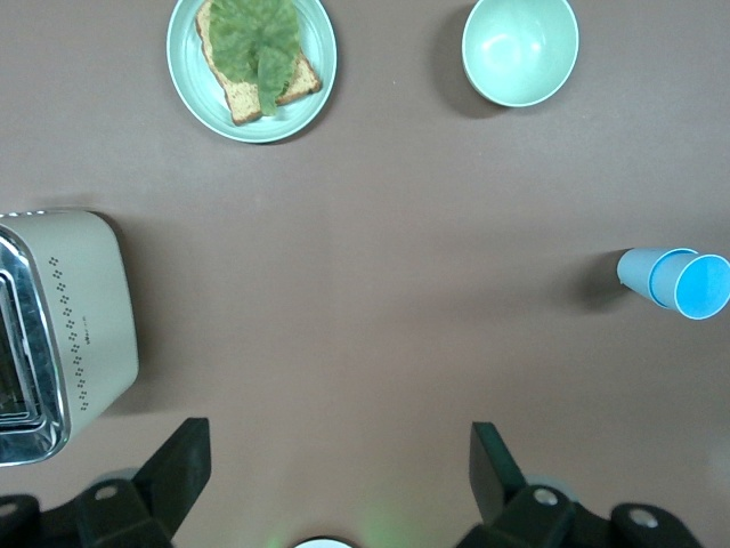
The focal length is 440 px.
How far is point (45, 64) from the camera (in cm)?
53.4
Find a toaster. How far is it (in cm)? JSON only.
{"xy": [70, 360], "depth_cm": 45.1}
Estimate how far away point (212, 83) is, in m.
0.537
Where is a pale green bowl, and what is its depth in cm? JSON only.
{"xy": [518, 42], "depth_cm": 54.1}
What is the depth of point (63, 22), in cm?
52.5
